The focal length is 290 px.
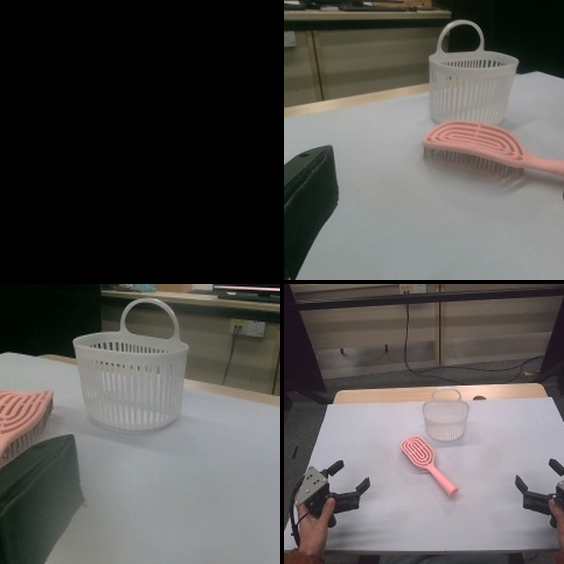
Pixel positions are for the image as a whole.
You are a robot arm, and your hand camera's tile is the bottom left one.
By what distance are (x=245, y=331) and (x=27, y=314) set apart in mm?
971

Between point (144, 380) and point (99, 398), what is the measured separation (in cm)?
6.2

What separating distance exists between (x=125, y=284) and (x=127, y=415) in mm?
1980

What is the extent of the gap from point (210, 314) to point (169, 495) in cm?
137.2

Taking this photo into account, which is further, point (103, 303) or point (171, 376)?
point (103, 303)

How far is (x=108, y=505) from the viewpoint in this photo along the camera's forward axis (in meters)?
0.246

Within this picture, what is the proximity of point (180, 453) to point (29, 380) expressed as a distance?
332 millimetres

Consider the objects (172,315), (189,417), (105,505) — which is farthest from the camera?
(189,417)

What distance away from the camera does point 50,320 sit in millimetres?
1430

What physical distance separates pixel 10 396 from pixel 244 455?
0.274 m

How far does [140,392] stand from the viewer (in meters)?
0.329

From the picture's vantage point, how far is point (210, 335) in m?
1.494

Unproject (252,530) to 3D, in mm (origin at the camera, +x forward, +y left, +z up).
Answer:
(209, -84, -81)

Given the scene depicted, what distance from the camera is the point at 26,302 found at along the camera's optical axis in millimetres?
1291

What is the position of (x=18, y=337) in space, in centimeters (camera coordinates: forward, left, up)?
(128.6, 47.8, 34.8)

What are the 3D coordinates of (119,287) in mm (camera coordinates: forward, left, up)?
(2043, 127, 926)

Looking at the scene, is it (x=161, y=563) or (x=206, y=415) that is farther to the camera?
(x=206, y=415)

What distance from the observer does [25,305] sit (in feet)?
4.228

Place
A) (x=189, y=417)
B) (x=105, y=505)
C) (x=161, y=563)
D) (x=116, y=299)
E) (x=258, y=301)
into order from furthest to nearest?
(x=116, y=299) > (x=258, y=301) > (x=189, y=417) > (x=105, y=505) > (x=161, y=563)

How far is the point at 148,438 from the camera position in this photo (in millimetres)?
339

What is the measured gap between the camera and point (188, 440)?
33.3cm

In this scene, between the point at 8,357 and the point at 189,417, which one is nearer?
the point at 189,417

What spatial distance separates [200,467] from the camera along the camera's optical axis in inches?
11.23
